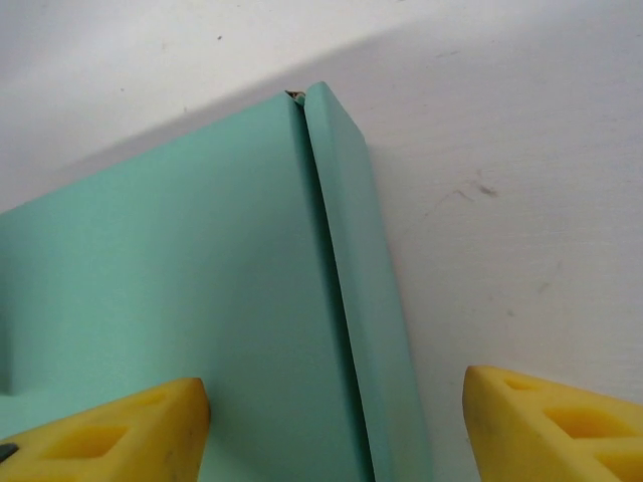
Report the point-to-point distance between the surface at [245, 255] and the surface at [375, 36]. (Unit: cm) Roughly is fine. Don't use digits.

Eight centimetres.

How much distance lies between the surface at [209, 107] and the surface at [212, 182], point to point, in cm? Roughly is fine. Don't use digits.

Seven centimetres.

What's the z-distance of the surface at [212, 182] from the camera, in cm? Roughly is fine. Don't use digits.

Nine centimetres.

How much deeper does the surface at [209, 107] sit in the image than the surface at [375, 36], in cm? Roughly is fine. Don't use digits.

Three centimetres.

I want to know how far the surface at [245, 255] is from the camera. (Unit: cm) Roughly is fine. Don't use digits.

Nine centimetres.

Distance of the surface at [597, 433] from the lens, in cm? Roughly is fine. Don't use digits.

Seven centimetres.

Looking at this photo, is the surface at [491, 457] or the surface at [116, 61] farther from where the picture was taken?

The surface at [116, 61].

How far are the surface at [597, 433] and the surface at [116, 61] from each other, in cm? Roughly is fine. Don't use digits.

Twenty-one centimetres.

